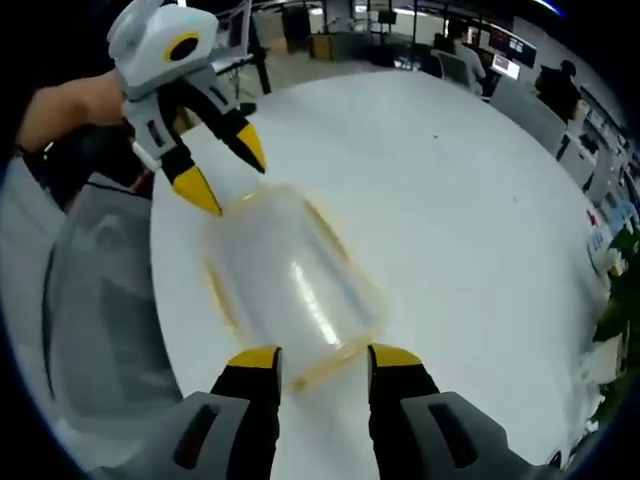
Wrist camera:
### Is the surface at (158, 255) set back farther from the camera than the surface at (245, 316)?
Yes

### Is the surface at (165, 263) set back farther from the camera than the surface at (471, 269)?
Yes

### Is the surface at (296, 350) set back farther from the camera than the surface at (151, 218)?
No

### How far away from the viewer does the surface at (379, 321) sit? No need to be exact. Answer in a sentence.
The distance between the lens and the surface at (379, 321) is 8in.

